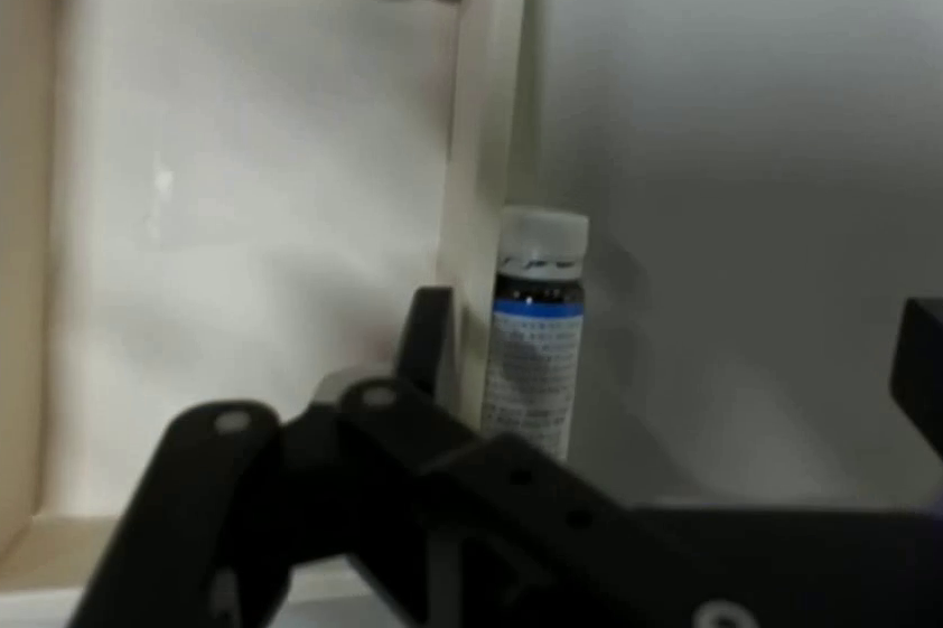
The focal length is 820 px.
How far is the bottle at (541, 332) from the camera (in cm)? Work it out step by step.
True size: about 2.0 cm
Endpoints: (490, 327), (580, 336)
Apparent size = sqrt((580 - 490)^2 + (336 - 327)^2) = 90 px
Depth = focal length * true size / apparent size = 820 * 2.0 / 90 = 18.2 cm
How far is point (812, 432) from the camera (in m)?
0.227
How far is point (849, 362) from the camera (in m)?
0.227
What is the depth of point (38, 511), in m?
0.173
